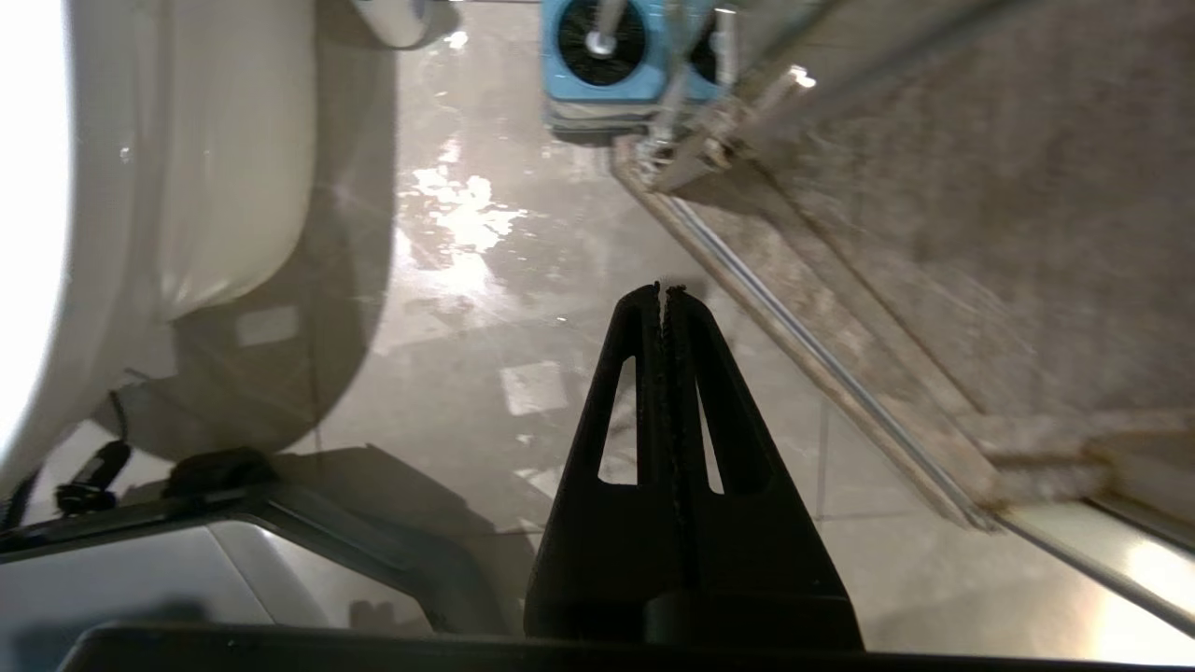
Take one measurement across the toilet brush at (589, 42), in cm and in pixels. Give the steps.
True size ≈ 7.4 cm
Opposite edges: (558, 42), (646, 42)
Size in the image = 646 - 558 = 88 px
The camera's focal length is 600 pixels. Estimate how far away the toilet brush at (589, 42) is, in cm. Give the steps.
Distance from the camera = focal length * true size / size in the image = 600 * 7.4 / 88 = 50.5 cm
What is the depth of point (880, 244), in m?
0.688
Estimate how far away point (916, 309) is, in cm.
70.0
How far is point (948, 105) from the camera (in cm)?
67.5
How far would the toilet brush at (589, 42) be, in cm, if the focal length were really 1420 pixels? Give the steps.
Distance from the camera = focal length * true size / size in the image = 1420 * 7.4 / 88 = 119.4 cm
